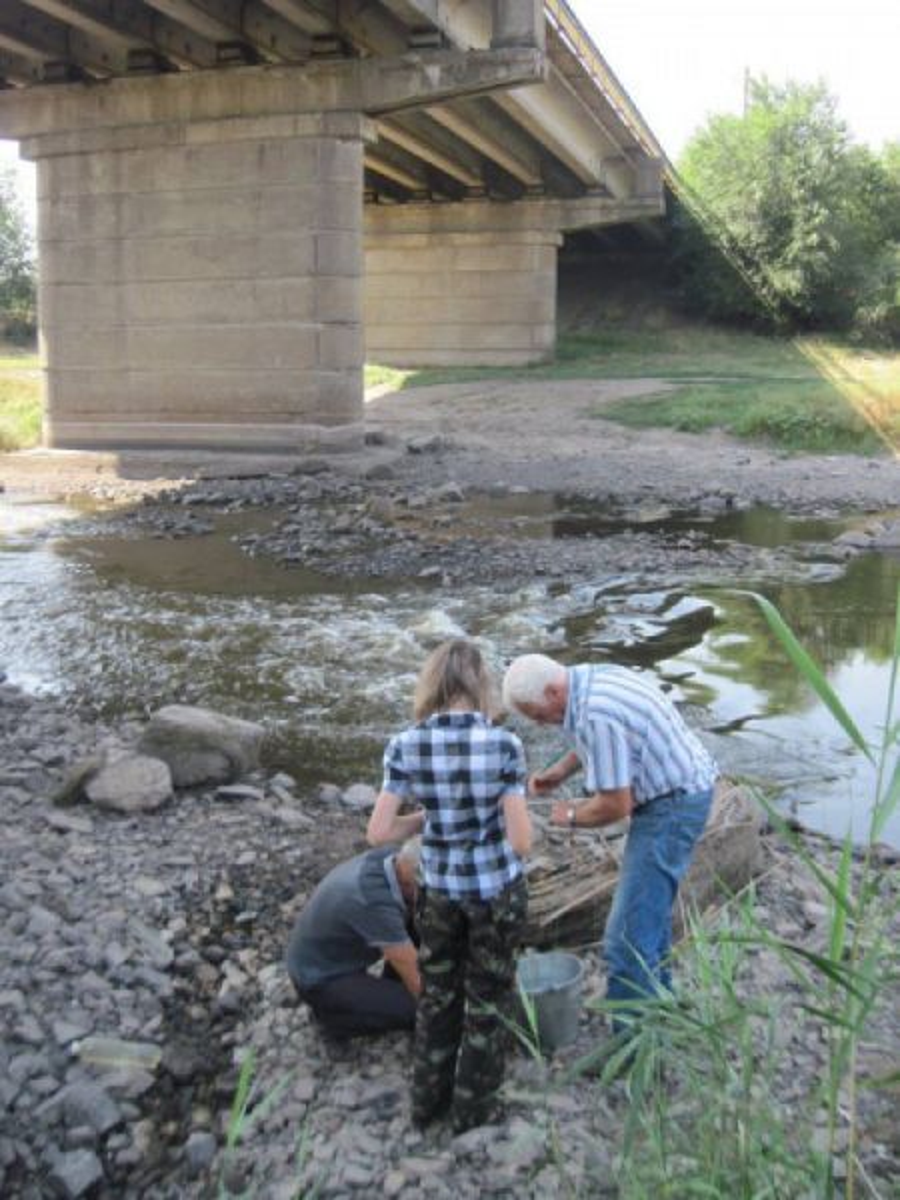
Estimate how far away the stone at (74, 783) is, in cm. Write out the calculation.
Edges: (92, 754), (62, 806)
Actual span ≈ 32.6 cm
Span in pixels = √((92 − 62)² + (806 − 754)²) = 60 px
Focal length ≈ 1230 px
Depth = focal length × actual span / span in pixels = 1230 × 32.6 / 60 = 668.3 cm
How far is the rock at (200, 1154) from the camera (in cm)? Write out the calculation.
Edges: (198, 1130), (198, 1172)
Actual span ≈ 13.9 cm
Span in pixels = 1172 − 1130 = 42 px
Depth = focal length × actual span / span in pixels = 1230 × 13.9 / 42 = 407.1 cm
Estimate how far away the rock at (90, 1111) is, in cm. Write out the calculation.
Edges: (59, 1108), (119, 1108)
Actual span ≈ 20.6 cm
Span in pixels = 119 − 59 = 60 px
Depth = focal length × actual span / span in pixels = 1230 × 20.6 / 60 = 422.3 cm
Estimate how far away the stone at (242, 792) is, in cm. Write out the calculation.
Edges: (214, 792), (264, 792)
Actual span ≈ 27.8 cm
Span in pixels = 264 − 214 = 50 px
Depth = focal length × actual span / span in pixels = 1230 × 27.8 / 50 = 683.9 cm
